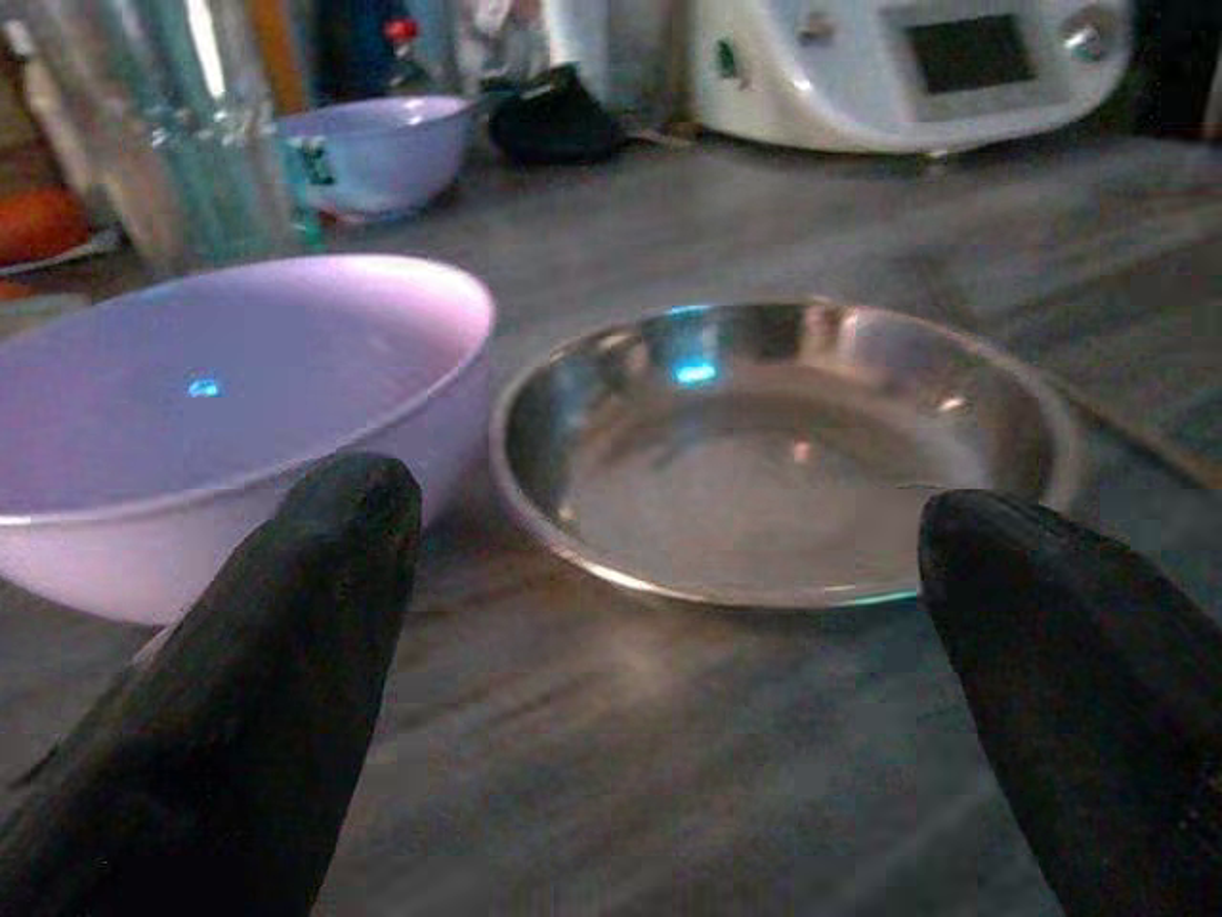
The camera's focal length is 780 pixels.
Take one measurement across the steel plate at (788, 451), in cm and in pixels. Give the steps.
Real size ≈ 14.9 cm
Edges: (491, 451), (1081, 451)
Size in the image = 1081 - 491 = 590 px
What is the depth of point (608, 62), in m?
0.628
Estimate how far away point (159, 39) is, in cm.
33.7
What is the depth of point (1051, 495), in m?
0.180
